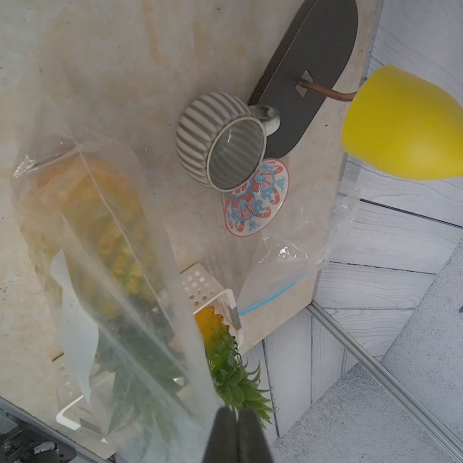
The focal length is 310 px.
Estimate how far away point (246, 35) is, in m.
0.359
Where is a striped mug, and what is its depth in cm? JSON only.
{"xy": [221, 158], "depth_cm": 37.0}
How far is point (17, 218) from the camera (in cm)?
31.9
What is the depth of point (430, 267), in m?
0.626
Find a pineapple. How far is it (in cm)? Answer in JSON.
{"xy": [236, 384], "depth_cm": 49.6}
